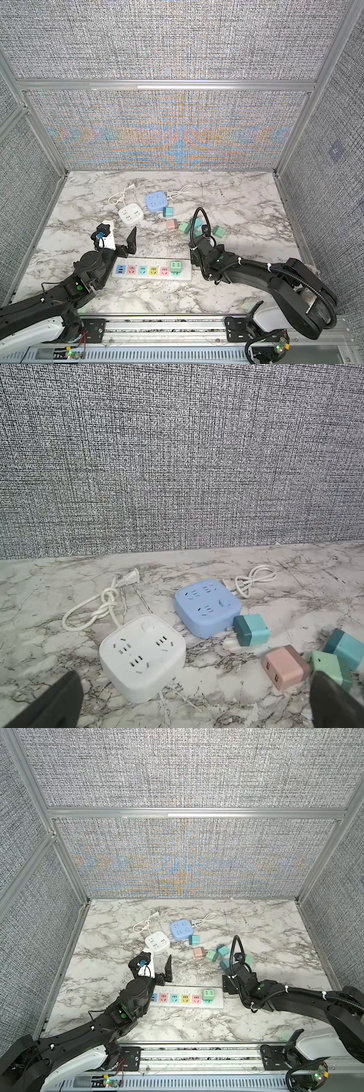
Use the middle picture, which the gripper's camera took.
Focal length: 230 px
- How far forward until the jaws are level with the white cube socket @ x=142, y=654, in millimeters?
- about 155 millimeters
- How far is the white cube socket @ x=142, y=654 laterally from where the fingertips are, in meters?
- left: 0.064 meters
